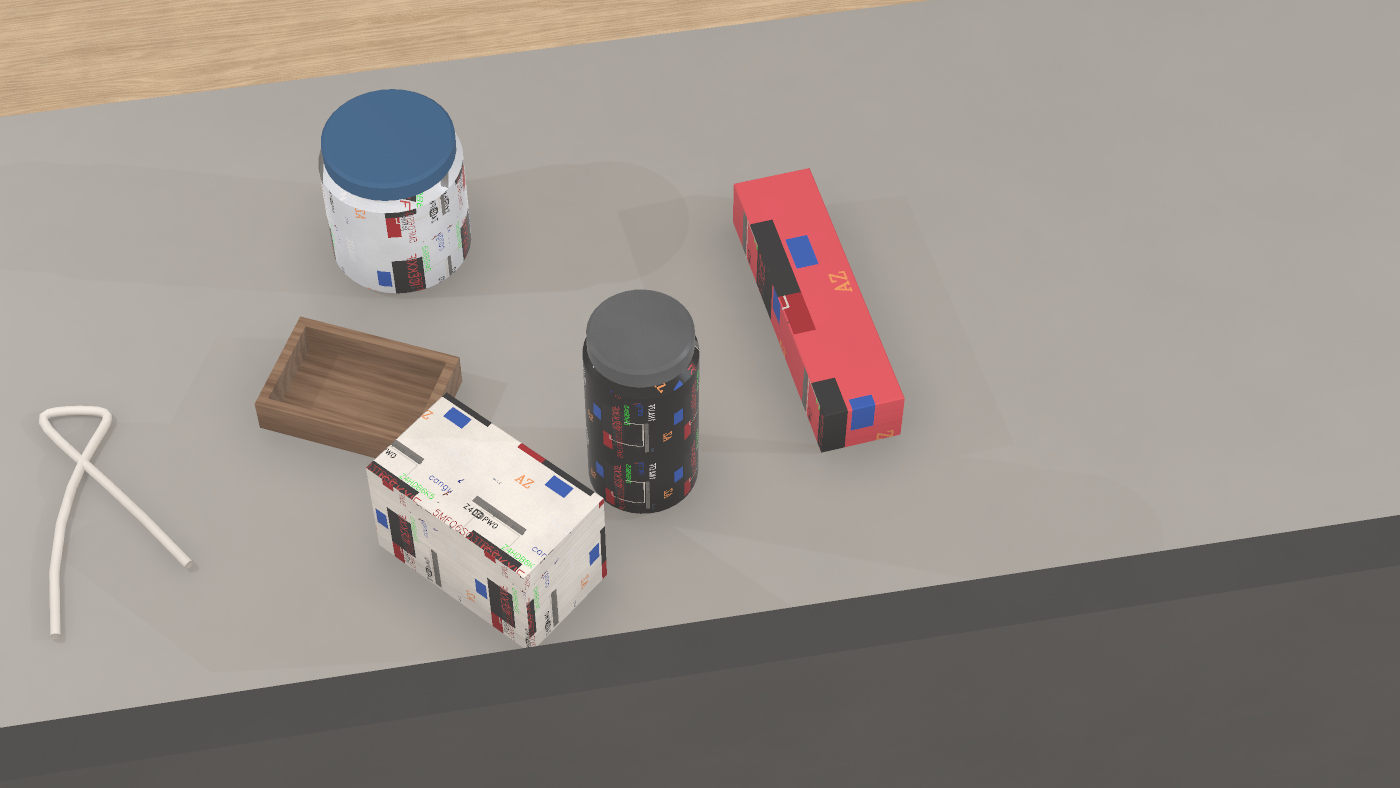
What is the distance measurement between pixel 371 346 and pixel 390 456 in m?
0.137

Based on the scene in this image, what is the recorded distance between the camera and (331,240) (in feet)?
5.079

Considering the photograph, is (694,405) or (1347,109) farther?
(1347,109)

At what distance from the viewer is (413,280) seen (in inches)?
60.41

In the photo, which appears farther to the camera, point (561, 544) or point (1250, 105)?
point (1250, 105)

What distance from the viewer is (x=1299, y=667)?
0.916m

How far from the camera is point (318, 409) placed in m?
1.493

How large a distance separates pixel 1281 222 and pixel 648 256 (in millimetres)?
400

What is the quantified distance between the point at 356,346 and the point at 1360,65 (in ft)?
2.269

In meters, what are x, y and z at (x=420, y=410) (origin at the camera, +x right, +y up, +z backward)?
(-0.166, -0.010, -1.493)

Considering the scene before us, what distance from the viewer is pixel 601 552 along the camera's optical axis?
55.24 inches

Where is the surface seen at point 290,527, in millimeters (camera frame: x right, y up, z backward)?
(-235, -77, -1446)

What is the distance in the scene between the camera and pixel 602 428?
1393 millimetres

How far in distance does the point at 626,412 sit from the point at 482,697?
0.542m

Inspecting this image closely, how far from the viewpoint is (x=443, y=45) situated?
2.694m

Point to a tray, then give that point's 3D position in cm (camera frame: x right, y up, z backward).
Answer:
(352, 387), at (-20.7, 0.4, -150.2)

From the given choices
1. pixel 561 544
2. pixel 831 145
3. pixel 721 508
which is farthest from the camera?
pixel 831 145

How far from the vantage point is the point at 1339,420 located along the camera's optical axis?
4.909 feet
